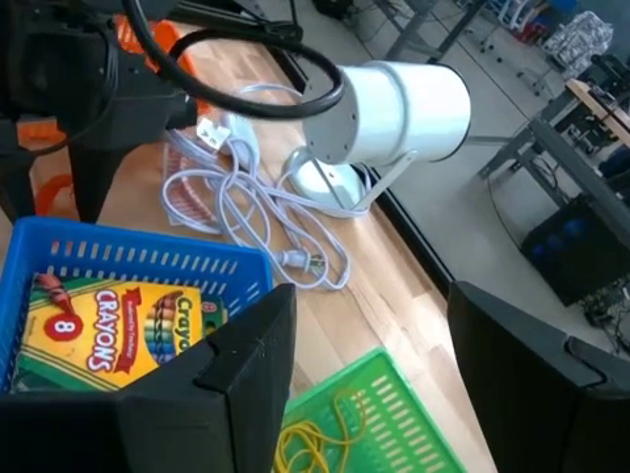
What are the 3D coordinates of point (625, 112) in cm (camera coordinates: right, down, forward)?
(191.3, -76.4, 249.7)

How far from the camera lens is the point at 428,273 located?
0.504 metres

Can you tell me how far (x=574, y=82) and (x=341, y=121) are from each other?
267.2cm

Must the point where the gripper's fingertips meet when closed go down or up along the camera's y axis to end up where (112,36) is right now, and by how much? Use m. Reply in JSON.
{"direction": "up", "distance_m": 0.123}

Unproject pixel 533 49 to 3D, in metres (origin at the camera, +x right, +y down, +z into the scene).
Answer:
(2.601, -2.225, 4.900)

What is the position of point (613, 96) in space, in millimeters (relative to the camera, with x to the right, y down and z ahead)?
(1860, -871, 2528)

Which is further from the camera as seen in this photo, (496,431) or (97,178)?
(97,178)

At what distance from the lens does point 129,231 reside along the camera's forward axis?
27.5cm

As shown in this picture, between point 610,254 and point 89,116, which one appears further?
point 610,254

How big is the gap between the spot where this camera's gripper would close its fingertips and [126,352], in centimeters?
19.7

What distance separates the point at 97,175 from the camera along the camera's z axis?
29.9cm

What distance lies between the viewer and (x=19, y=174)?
0.251m

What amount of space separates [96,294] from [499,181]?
3.267 metres

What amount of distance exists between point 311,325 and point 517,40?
5819 millimetres

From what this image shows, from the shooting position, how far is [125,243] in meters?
0.275

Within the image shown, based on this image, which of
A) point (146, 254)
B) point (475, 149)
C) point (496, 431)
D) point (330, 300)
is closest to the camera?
point (496, 431)

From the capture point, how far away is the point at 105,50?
223 mm

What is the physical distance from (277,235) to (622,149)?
113.99 inches

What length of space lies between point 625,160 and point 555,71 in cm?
253.4

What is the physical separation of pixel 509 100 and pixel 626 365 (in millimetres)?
5033

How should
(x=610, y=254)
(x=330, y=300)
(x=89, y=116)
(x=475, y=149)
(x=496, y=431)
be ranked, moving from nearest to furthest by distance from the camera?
(x=496, y=431) < (x=89, y=116) < (x=330, y=300) < (x=610, y=254) < (x=475, y=149)

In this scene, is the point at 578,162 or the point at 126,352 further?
the point at 578,162

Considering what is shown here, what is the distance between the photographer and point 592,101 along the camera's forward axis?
233.2 cm

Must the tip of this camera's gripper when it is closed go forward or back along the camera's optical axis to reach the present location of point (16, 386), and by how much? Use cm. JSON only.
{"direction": "forward", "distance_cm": 11.1}

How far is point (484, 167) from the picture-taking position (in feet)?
10.019

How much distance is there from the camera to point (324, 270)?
399 millimetres

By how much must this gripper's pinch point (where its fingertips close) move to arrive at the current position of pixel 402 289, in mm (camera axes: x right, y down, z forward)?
(78, 40, 358)
